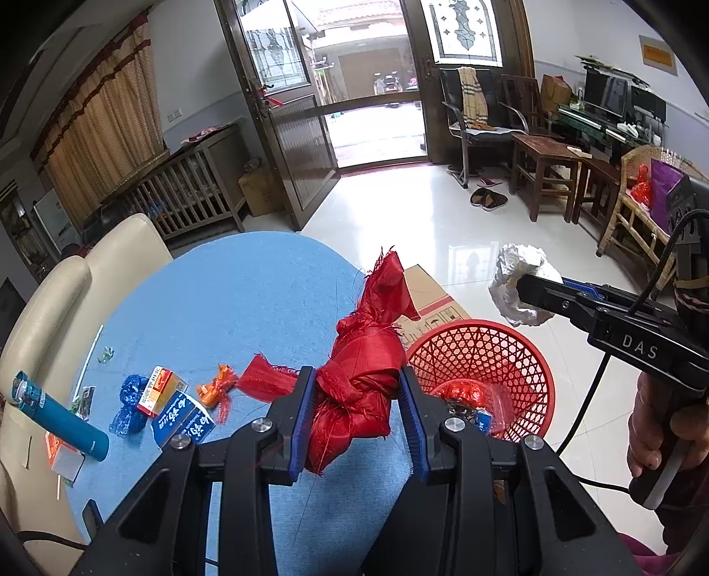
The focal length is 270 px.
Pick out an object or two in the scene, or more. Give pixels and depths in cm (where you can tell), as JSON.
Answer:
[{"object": "small orange box", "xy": [161, 390], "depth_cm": 31.9}, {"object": "teal bottle", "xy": [62, 417]}, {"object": "orange wrapper", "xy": [216, 390], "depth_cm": 33.1}, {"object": "red mesh basket", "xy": [505, 350]}, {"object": "blue-and-white carton", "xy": [183, 421], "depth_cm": 28.8}, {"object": "cream sofa", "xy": [67, 284]}]

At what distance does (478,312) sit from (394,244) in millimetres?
658

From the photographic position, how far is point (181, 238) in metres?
2.12

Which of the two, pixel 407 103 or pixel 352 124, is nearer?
pixel 407 103

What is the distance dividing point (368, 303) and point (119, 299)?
971 millimetres

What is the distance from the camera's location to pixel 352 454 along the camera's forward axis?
0.27 m

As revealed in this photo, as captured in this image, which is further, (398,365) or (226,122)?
(226,122)

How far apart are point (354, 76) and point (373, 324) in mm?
2747

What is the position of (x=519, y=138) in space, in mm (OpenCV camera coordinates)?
(1078, -1077, 1284)

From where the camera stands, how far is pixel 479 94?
153.0 centimetres

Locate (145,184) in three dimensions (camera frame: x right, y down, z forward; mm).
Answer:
(-1783, -1027, 1653)

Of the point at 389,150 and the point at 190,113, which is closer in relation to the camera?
the point at 190,113

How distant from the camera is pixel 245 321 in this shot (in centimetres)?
44.9

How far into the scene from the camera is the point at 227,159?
5.943 ft

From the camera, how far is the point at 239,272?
1.836 feet

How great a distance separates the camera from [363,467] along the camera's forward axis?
0.837 ft

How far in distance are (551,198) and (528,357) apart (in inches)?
76.94

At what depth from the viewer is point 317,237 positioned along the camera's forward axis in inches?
69.36
